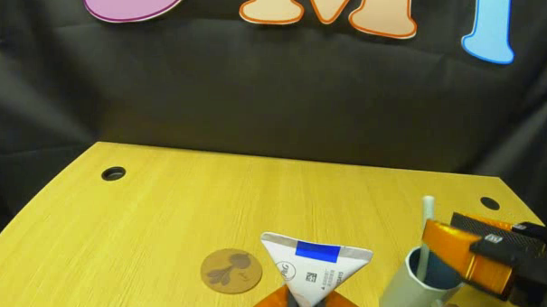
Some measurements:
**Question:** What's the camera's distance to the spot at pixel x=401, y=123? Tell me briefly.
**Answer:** Estimated at 0.629 meters.

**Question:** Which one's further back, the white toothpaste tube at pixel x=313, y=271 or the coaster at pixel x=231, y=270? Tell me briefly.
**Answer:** The coaster.

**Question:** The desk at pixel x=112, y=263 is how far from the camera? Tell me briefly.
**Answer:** Close to 0.348 meters.

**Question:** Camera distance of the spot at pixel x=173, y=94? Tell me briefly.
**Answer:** Maybe 0.592 meters.

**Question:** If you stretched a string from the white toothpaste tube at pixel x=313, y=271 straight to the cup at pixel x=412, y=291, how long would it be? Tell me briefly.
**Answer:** 0.203 meters

